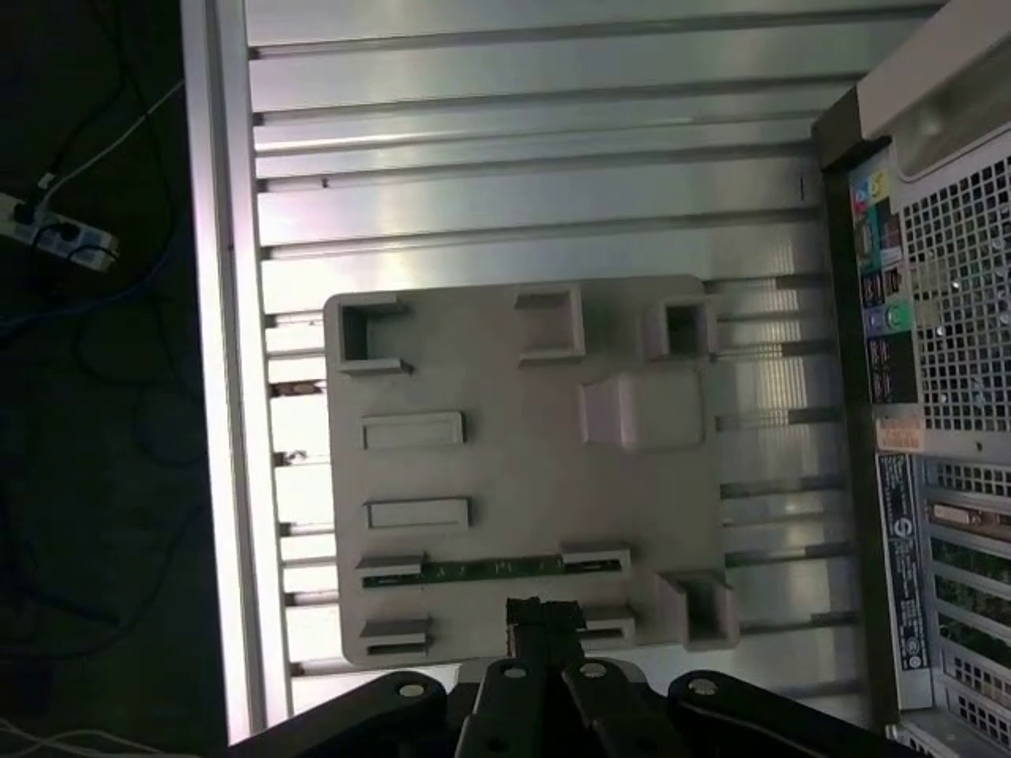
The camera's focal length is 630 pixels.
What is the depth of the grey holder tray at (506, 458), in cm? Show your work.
Physical span ≈ 21.7 cm
Edges: (333, 481), (717, 459)
Span in the image = √((717 − 333)² + (481 − 459)²) = 385 px
Depth = focal length × physical span ÷ span in the image = 630 × 21.7 ÷ 385 = 35.5 cm
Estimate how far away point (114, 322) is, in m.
1.163
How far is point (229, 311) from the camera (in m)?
0.362
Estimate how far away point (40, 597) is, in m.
1.143
